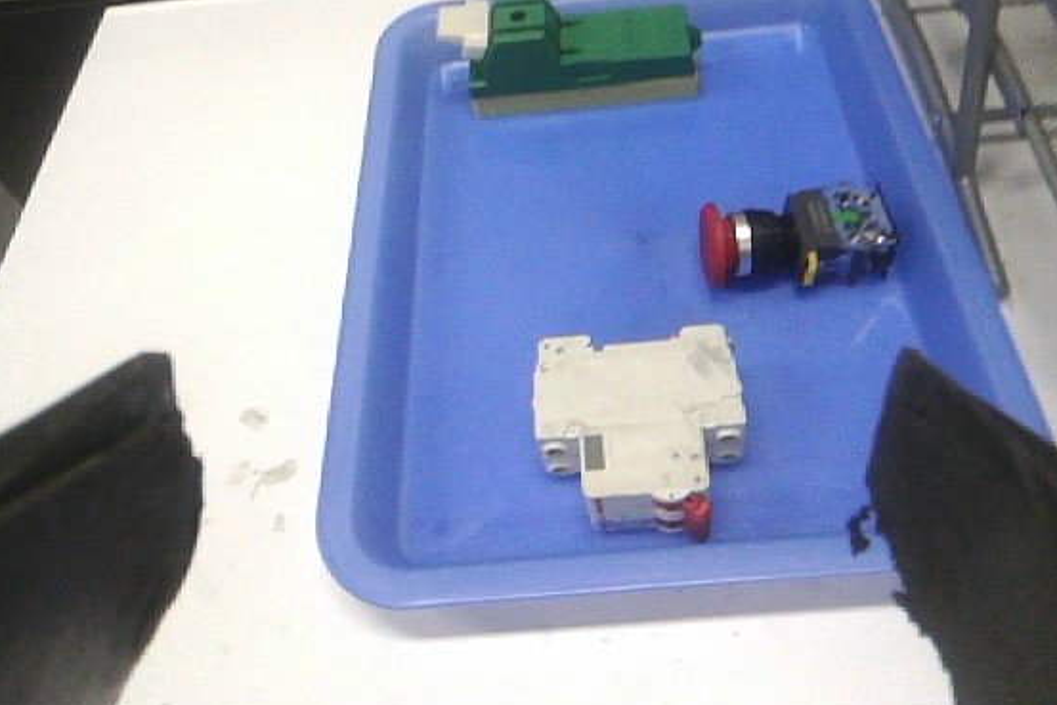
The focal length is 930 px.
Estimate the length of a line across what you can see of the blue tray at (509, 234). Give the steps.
True size ~ 25.6 cm
Opposite edges: (345, 303), (978, 255)
Size in pixels = sqrt((978 - 345)**2 + (303 - 255)**2) = 635 px
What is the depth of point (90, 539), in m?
0.077
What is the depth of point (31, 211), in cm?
49.8
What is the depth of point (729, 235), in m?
0.388
